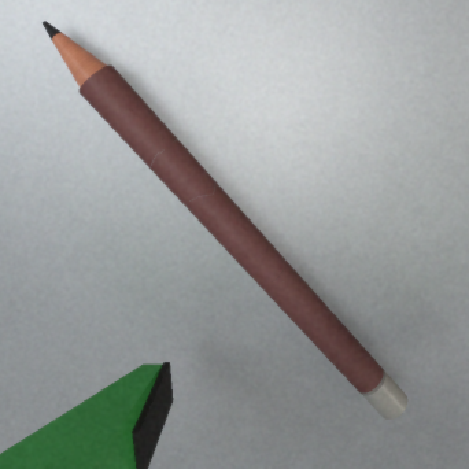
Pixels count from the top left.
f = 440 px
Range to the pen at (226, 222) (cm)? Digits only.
9.2

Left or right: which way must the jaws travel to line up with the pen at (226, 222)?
left

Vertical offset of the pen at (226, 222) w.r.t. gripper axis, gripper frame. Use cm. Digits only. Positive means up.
+3.6

